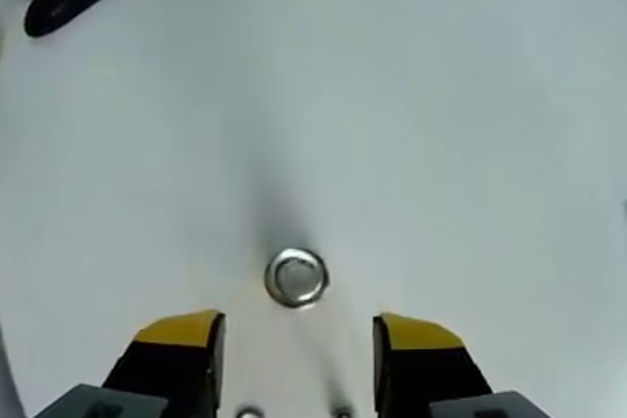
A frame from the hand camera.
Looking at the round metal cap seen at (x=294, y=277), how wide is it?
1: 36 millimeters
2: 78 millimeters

1

